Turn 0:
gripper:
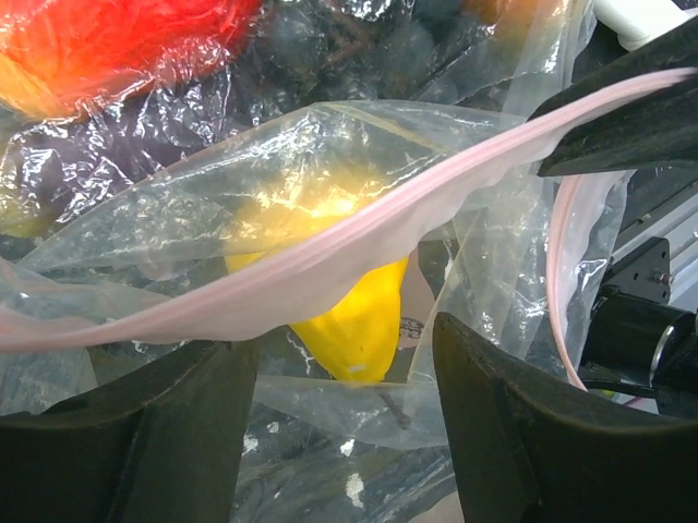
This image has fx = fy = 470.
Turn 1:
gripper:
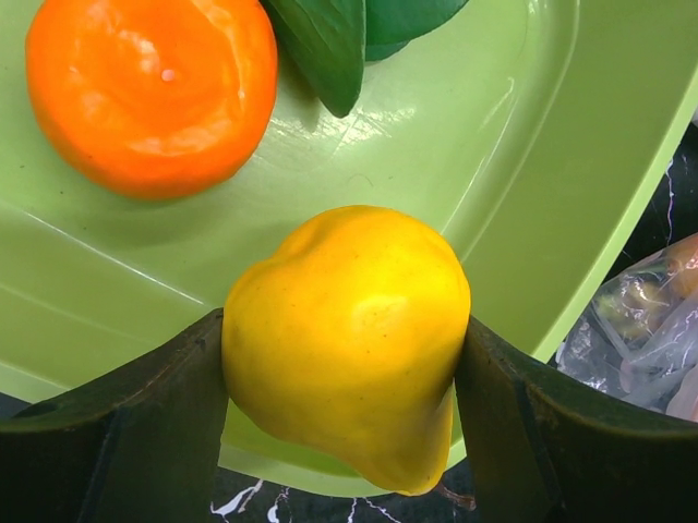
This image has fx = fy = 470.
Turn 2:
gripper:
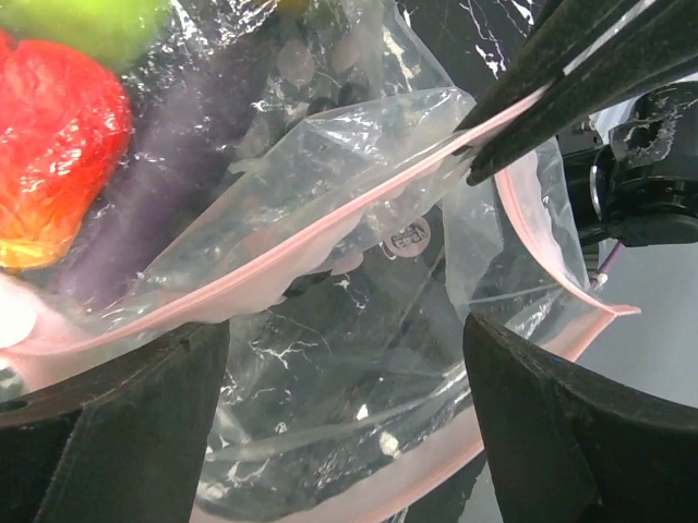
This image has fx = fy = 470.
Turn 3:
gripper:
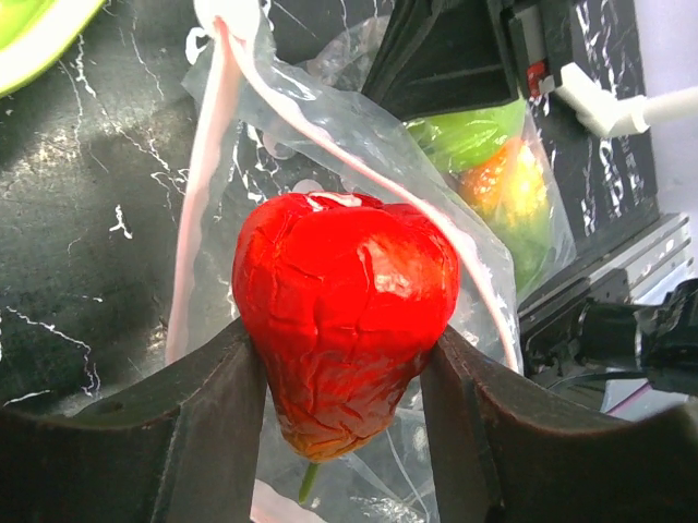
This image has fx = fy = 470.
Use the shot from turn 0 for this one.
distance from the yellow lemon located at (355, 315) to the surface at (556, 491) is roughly 10.5 cm
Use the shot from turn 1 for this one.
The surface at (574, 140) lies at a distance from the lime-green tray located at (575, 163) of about 1.4 cm.
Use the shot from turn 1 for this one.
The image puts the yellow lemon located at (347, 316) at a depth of 10.8 cm.
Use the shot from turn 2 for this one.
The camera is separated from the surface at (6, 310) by 10.1 cm.
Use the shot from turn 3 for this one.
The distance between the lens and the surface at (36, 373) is 19.8 cm.
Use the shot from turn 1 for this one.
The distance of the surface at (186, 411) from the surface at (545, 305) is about 14.1 cm.
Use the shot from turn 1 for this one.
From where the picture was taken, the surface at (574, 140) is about 21.4 cm away.
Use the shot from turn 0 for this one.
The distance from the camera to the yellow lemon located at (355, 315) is 16.3 cm.
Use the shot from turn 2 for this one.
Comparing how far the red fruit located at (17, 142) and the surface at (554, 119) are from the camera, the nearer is the surface at (554, 119).
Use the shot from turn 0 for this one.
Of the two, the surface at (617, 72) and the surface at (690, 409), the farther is the surface at (690, 409).
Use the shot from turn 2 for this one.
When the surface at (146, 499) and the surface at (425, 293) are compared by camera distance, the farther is the surface at (425, 293).
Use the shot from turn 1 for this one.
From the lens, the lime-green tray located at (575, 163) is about 20.7 cm away.
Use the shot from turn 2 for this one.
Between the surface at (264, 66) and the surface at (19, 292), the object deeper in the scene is the surface at (264, 66).
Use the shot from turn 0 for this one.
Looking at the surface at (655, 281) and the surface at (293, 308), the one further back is the surface at (655, 281).
